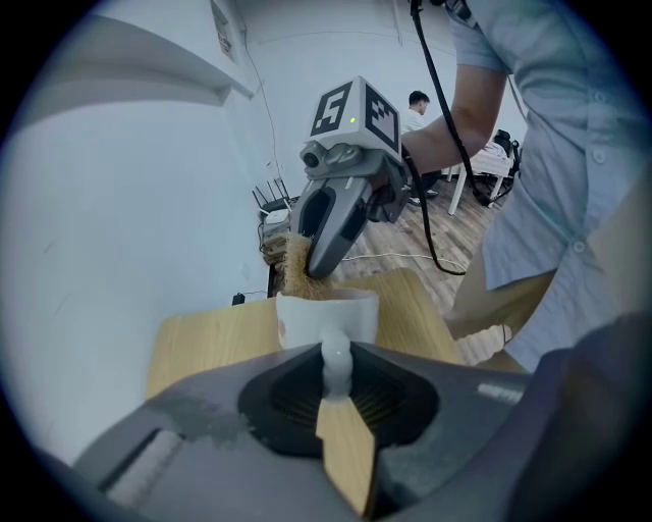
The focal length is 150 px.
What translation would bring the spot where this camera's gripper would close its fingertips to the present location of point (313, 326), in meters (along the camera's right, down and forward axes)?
(-0.020, -0.003, 0.006)

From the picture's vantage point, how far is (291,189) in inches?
72.56

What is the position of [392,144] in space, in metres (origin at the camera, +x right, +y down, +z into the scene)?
(0.057, -0.107, 0.112)

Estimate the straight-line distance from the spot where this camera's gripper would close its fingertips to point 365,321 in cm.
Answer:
2.5

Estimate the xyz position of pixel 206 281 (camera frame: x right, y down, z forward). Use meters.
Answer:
(-0.484, 0.076, 0.511)

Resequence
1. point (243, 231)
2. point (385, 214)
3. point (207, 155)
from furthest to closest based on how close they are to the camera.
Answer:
point (243, 231)
point (207, 155)
point (385, 214)

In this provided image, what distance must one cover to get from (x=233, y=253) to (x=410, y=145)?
34.55 inches

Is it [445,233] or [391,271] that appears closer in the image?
[391,271]

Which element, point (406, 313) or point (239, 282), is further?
point (239, 282)

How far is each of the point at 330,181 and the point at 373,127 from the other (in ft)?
0.21

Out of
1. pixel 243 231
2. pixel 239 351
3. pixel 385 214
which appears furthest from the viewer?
pixel 243 231

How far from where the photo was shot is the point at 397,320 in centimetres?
19.4

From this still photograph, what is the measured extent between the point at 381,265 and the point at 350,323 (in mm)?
1054

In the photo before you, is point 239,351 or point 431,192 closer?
point 239,351

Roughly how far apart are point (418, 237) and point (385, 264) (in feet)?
1.44

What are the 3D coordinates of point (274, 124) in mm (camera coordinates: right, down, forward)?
(-591, -1505, 1287)

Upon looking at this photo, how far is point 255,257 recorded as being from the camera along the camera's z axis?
1.03 meters

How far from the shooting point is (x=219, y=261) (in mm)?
626

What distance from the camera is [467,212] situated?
1.30 m

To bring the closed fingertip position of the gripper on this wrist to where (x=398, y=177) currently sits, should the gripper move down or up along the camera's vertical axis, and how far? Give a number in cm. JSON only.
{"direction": "up", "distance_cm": 13.6}

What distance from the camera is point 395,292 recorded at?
0.22 m

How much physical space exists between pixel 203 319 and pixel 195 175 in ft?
2.17

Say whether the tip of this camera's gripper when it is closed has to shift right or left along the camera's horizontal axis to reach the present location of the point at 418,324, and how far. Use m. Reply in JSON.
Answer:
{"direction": "right", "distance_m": 0.113}

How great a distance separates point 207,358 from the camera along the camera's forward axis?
19.9 centimetres

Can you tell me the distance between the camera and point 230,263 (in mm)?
715

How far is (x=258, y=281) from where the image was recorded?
0.99 meters

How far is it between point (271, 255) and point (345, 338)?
1218 millimetres
